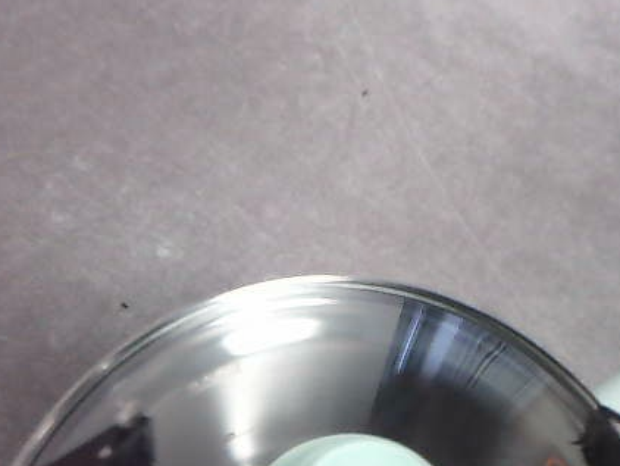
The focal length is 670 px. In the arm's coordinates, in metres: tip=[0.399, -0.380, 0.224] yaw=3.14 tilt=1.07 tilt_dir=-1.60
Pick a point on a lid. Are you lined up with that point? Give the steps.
Lid: at (279, 365)
Where the gripper would land, going straight down: (376, 435)
Gap right in the image ≈ -0.023 m
Gap up in the image ≈ 0.037 m
Image right, in the arm's axes = (cos(yaw), sin(yaw)) = (cos(3.14), sin(3.14)) = (-1.000, 0.002)
Image up, in the arm's axes = (-sin(yaw), cos(yaw)) = (-0.002, -1.000)
Move = gap right × image right + gap up × image up = -0.023 × (-1.000, 0.002) + 0.037 × (-0.002, -1.000) = (0.023, -0.037) m
Target = tip + move = (0.399, -0.380) + (0.023, -0.037) = (0.422, -0.417) m
Distance to move = √(0.023² + (-0.037)²) = 0.044 m
Lined up (within 0.02 m)? 0.044 ≥ 0.02, so no
